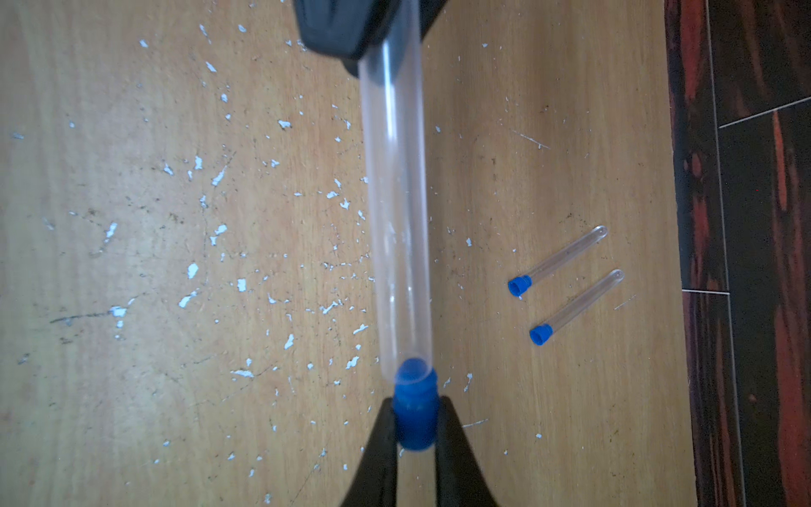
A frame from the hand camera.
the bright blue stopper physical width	14 millimetres.
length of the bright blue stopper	27 millimetres.
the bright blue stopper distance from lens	83 millimetres.
